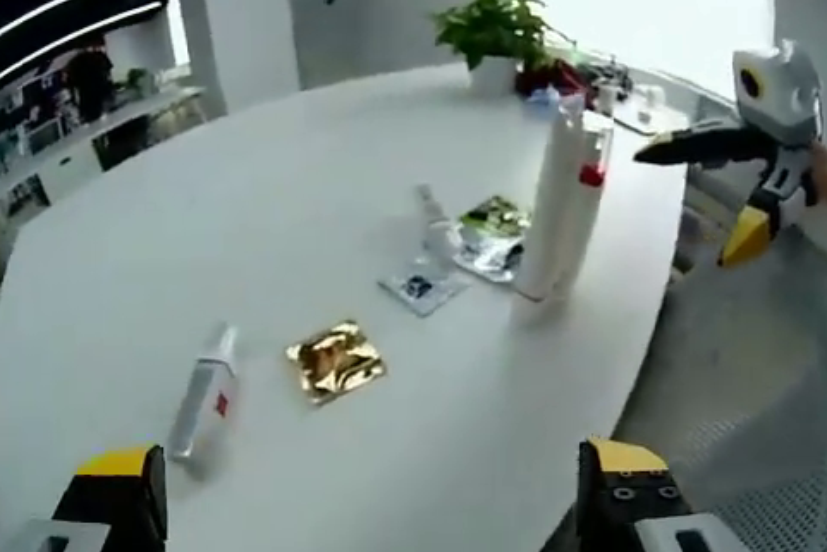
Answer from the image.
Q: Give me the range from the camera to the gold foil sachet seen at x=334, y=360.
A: 282 mm.
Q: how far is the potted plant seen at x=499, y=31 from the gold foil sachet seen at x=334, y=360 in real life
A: 935 mm.
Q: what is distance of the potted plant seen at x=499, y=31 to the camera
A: 719 mm.
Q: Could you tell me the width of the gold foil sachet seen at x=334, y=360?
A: 62 mm.
